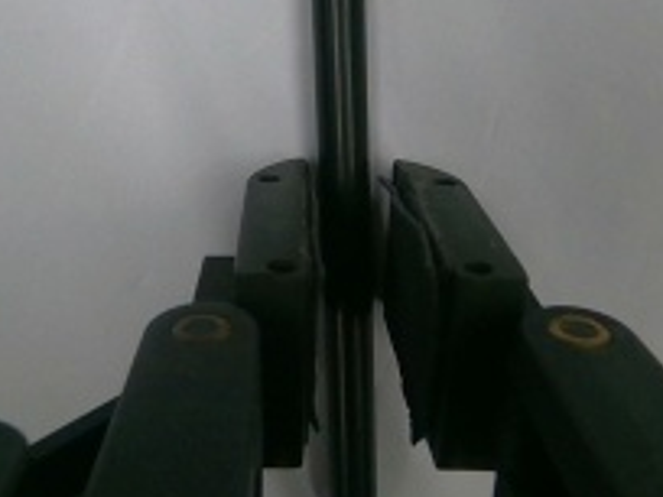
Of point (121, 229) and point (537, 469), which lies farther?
point (121, 229)

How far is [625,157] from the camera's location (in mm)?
107

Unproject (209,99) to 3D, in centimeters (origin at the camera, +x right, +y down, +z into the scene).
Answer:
(-1.8, -2.2, 10.0)

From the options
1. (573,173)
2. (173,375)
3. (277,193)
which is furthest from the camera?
(573,173)

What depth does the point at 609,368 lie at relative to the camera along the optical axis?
6.4cm

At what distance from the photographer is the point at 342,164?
92 mm

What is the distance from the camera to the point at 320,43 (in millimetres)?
97

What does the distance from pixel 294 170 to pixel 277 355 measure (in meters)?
0.027

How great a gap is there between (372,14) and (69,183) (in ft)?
0.164

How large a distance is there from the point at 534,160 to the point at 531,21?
2.0 cm

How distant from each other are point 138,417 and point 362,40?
0.062 metres

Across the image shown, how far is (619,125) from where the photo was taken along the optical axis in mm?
106

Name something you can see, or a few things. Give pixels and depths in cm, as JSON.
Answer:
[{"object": "brush", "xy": [336, 60], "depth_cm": 9.5}]

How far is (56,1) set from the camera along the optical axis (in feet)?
0.312

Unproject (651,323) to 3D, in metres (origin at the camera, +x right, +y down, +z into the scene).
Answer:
(0.050, 0.012, 0.114)

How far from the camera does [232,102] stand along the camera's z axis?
10.1cm

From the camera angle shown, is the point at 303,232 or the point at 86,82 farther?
the point at 86,82

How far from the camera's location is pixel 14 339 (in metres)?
0.105
